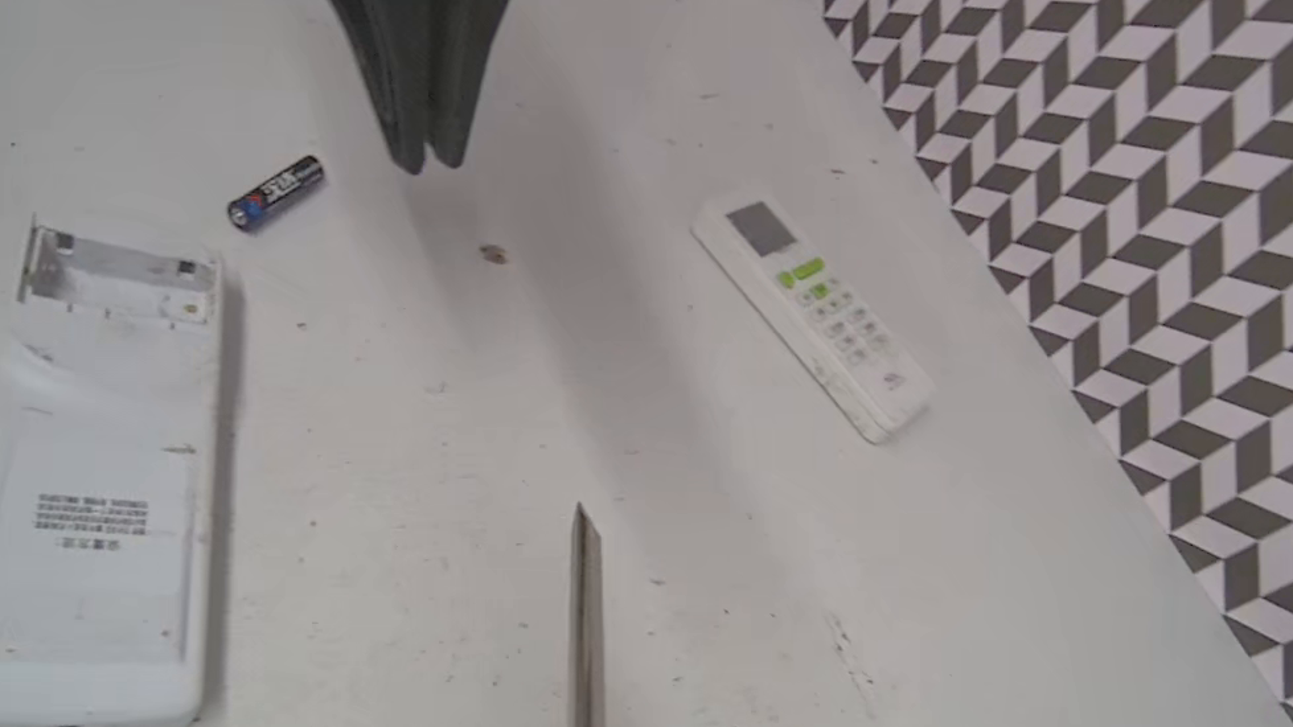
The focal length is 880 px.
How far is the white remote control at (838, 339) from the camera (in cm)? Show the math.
Actual size ~ 14.0 cm
Opposite edges: (720, 198), (907, 421)
Size in pixels = sqrt((907 - 720)**2 + (421 - 198)**2) = 291 px
Distance from the camera = focal length * actual size / size in pixels = 880 * 14.0 / 291 = 42.3 cm
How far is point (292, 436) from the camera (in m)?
0.277
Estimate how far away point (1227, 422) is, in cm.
49.1
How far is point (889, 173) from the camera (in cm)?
58.7
